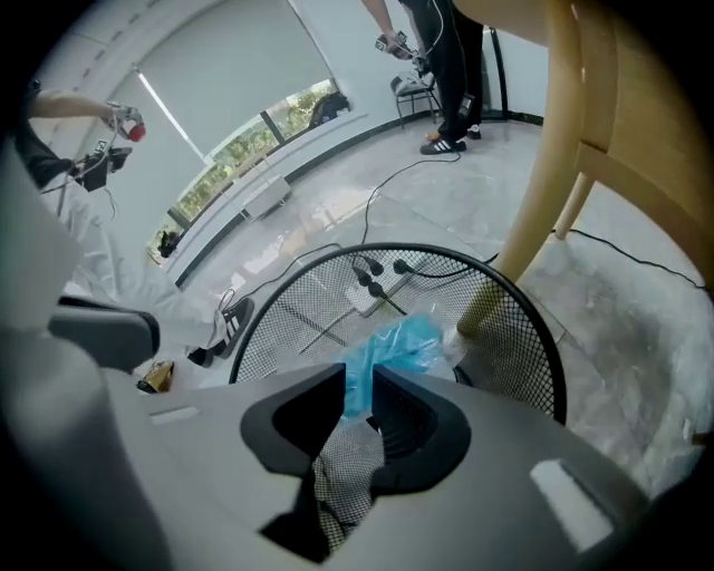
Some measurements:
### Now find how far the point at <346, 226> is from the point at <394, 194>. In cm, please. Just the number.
25.4

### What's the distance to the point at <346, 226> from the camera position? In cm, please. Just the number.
66.2

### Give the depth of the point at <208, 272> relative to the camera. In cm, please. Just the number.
122.6

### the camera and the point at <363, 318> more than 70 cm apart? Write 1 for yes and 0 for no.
0

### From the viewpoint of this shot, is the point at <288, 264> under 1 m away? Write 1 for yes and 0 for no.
1

